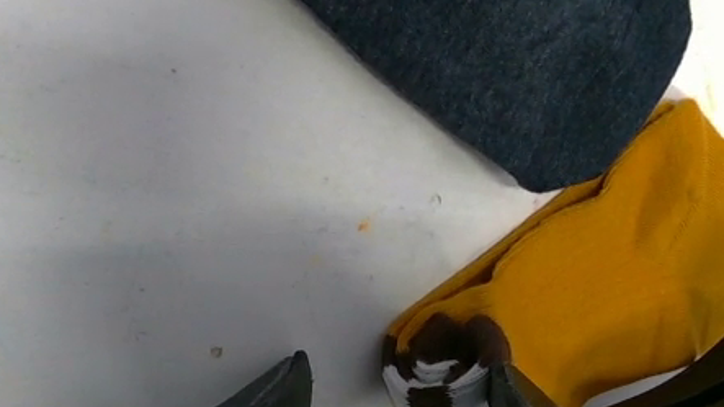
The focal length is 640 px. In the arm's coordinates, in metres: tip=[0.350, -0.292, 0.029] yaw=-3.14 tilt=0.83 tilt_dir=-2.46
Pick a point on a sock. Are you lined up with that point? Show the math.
Sock: at (631, 273)
Going straight down, the gripper lands at: (356, 347)
Error right in the image ≈ 0.102 m
Error up in the image ≈ -0.001 m
Image right, in the arm's axes = (cos(yaw), sin(yaw)) = (cos(-3.14), sin(-3.14)) = (-1.000, -0.002)
Image up, in the arm's axes = (-sin(yaw), cos(yaw)) = (0.002, -1.000)
Move = error right · image right + error up · image up = 0.102 · (-1.000, -0.002) + (-0.001) · (0.002, -1.000) = (-0.102, 0.001) m
New position = tip + move = (0.350, -0.292) + (-0.102, 0.001) = (0.248, -0.291) m
Length of the move = √((-0.102)² + 0.001²) = 0.102 m
Lined up (within 0.02 m)? 0.102 ≥ 0.02, so no
